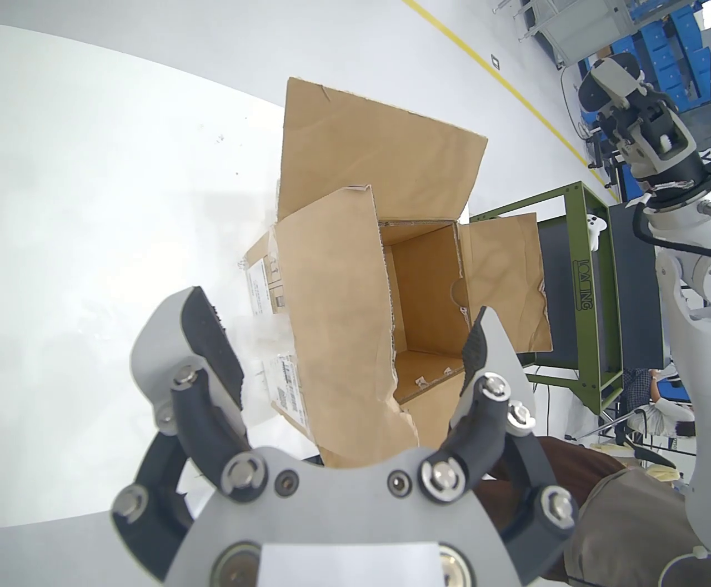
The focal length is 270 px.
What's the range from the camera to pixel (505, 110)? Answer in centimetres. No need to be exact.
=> Approximately 240 cm.
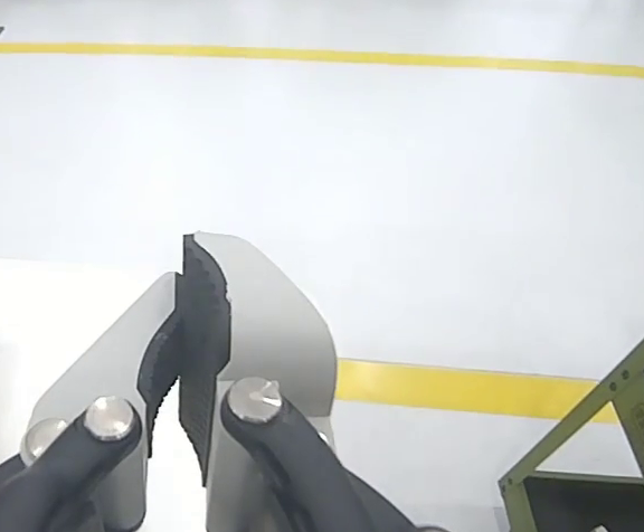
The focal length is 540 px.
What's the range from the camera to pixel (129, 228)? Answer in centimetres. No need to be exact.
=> Approximately 143 cm.
